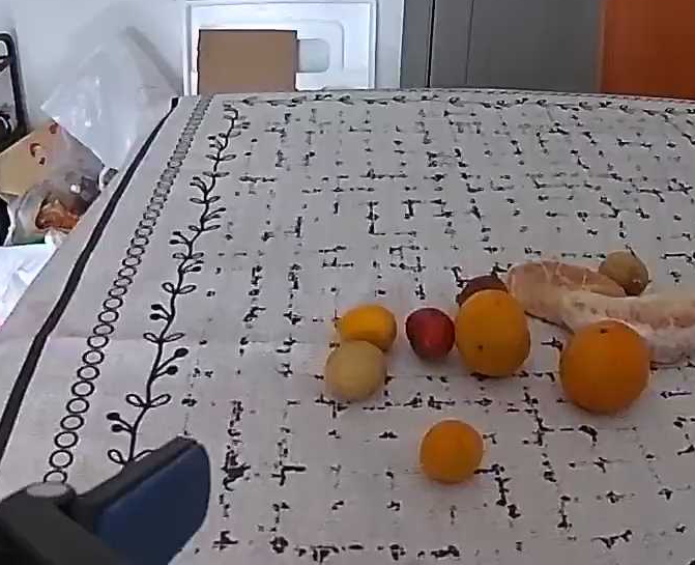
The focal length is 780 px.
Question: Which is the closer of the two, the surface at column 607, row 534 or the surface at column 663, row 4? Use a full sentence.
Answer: Of the surface at column 607, row 534 and the surface at column 663, row 4, the one in front from the camera's view is the surface at column 607, row 534.

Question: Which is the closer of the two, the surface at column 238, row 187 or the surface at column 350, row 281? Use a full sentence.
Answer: Of the surface at column 238, row 187 and the surface at column 350, row 281, the one in front from the camera's view is the surface at column 350, row 281.

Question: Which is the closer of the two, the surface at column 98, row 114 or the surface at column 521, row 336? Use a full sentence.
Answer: Of the surface at column 98, row 114 and the surface at column 521, row 336, the one in front from the camera's view is the surface at column 521, row 336.

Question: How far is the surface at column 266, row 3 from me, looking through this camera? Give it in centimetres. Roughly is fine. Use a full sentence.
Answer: The camera is separated from the surface at column 266, row 3 by 177 centimetres.

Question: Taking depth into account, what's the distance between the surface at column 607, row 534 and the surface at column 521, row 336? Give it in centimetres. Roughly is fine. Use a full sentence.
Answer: The estimated distance from the surface at column 521, row 336 to the surface at column 607, row 534 is 10 centimetres.

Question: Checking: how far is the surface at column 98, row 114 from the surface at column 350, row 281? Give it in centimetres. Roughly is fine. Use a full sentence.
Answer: As the crow flies, the surface at column 98, row 114 to the surface at column 350, row 281 is 145 centimetres.

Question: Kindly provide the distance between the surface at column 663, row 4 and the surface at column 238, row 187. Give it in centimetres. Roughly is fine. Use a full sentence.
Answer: The vector from the surface at column 663, row 4 to the surface at column 238, row 187 has a length of 61 centimetres.

